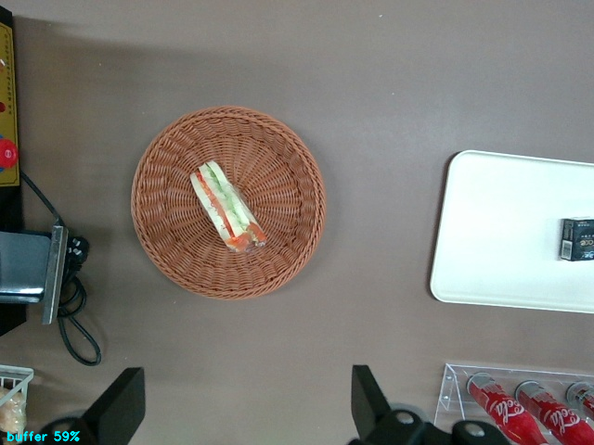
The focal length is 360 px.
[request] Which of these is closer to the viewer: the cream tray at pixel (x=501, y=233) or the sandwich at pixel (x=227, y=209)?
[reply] the sandwich
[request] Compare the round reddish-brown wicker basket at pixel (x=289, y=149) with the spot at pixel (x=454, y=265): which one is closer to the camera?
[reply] the round reddish-brown wicker basket at pixel (x=289, y=149)
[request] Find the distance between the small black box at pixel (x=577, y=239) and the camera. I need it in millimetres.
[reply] 608 millimeters
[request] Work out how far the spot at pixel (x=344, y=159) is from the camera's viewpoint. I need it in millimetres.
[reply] 595 millimeters
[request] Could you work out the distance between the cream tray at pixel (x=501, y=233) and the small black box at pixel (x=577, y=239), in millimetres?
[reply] 122 millimeters
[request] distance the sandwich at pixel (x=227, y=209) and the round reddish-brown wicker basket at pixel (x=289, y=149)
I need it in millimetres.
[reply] 134 millimeters
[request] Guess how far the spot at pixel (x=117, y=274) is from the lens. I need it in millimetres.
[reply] 608 millimeters
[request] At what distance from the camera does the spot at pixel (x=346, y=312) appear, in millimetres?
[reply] 639 millimeters
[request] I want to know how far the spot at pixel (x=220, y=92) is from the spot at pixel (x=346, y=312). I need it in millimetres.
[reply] 428 millimeters
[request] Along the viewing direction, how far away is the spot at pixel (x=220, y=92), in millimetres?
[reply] 568 millimeters
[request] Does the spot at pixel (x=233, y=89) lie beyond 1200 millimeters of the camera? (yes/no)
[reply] no
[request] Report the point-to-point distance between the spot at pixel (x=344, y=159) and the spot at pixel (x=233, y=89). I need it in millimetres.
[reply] 211 millimeters
